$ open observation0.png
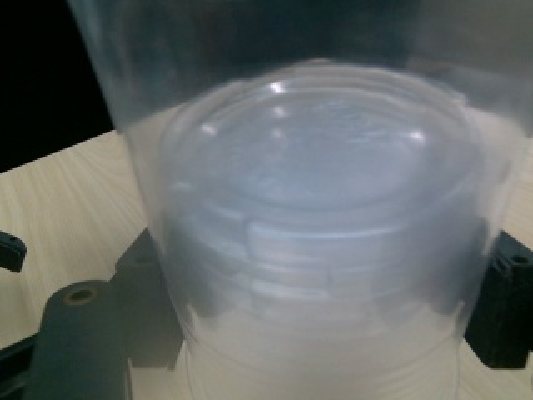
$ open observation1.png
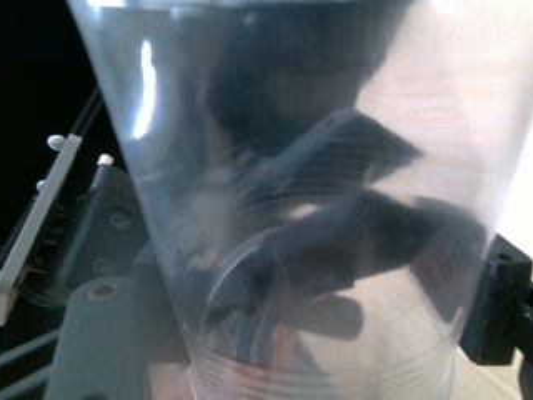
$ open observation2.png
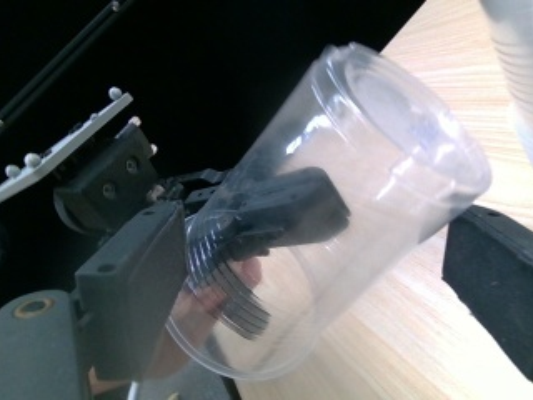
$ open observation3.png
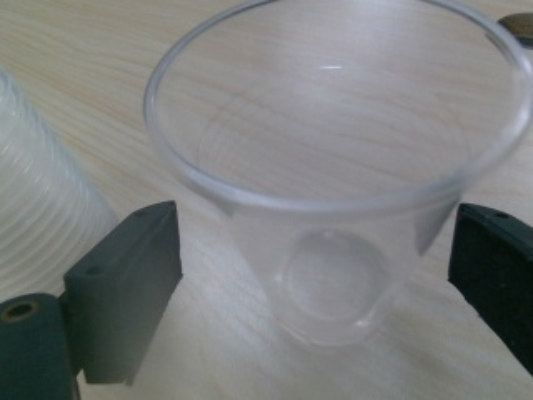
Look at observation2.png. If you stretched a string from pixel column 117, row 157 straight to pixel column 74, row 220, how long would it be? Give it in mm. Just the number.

38

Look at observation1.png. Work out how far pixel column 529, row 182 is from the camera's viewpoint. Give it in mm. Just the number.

211

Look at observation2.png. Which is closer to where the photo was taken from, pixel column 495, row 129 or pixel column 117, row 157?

pixel column 117, row 157

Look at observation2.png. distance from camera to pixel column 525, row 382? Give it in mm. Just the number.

166

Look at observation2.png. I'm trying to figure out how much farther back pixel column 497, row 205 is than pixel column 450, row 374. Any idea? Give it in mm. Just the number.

46

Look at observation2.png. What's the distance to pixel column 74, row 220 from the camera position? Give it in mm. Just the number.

181

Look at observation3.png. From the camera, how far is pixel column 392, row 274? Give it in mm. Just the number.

136

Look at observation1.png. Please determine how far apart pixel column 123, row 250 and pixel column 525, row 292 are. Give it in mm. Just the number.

140

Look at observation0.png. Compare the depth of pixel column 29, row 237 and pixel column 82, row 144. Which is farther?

pixel column 82, row 144

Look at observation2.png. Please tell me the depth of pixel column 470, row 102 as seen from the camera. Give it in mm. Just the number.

326

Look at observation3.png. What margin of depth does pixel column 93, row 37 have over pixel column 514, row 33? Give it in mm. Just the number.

59

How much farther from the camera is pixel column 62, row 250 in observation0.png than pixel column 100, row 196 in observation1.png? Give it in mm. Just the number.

157

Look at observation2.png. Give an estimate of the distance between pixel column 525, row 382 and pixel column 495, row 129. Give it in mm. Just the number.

196

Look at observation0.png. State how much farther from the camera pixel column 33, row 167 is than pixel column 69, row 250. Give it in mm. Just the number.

108

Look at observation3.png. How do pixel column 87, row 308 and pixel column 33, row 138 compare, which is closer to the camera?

pixel column 87, row 308

